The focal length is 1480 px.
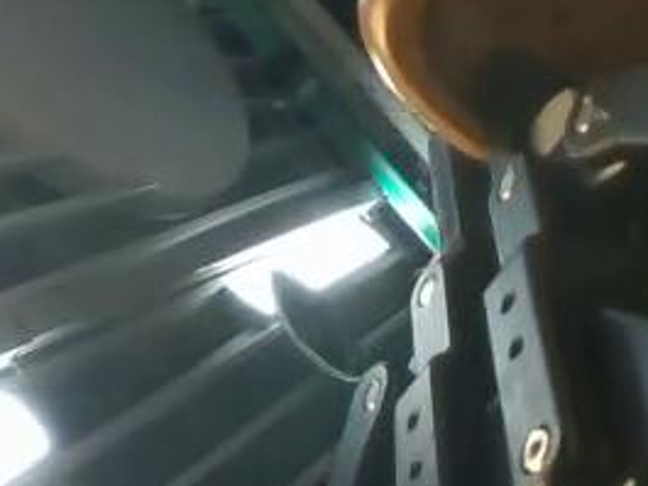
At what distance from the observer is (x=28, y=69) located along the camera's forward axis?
3528 millimetres

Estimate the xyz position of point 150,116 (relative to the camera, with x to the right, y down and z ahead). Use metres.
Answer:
(-0.443, -0.324, 3.826)

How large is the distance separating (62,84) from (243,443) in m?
0.986

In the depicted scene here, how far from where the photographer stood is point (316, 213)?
429.3 centimetres

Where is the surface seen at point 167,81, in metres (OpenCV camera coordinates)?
(-0.418, -0.430, 4.011)

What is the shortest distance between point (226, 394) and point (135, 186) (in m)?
0.564

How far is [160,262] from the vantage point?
3373 mm

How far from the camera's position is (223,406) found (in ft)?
11.021

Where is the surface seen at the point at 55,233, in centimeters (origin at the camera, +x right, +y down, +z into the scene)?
(-59.3, -2.1, 328.7)

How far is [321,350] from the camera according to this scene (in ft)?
11.892

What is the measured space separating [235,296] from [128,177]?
0.384m

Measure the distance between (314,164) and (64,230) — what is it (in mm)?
1329

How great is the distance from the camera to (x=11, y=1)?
12.070 feet

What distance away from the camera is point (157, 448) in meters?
3.092

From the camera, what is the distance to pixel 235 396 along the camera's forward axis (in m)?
3.420

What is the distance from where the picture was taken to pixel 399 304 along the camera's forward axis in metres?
4.236
